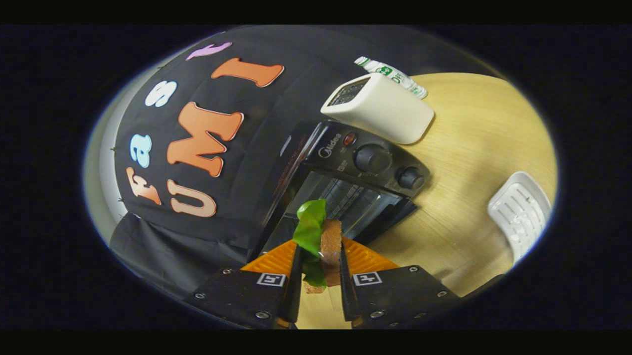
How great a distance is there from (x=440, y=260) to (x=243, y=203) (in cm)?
86.2

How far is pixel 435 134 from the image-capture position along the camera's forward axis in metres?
0.22

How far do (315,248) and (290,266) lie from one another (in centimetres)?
3.2

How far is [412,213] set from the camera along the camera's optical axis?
212mm

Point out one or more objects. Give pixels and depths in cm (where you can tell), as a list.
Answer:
- white ribbed tray (520, 209)
- black toaster oven (356, 172)
- green leaf (310, 229)
- white box-shaped container (381, 108): 23.3 cm
- wooden table (475, 147)

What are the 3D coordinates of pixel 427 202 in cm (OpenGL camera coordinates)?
(16.3, -4.1, -19.5)

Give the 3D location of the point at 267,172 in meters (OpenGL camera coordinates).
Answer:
(-0.223, 0.028, -0.733)

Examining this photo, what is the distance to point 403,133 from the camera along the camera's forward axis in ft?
0.85

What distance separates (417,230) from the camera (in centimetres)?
18.9

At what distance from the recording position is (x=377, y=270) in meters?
0.08

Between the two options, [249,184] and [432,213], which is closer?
[432,213]

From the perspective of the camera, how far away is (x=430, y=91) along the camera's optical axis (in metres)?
0.25

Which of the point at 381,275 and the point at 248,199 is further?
the point at 248,199

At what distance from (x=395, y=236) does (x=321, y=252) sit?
17.0 cm

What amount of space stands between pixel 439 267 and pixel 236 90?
0.81m

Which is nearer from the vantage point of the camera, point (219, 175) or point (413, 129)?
point (413, 129)

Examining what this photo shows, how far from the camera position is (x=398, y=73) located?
0.856ft

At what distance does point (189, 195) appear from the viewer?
704 mm
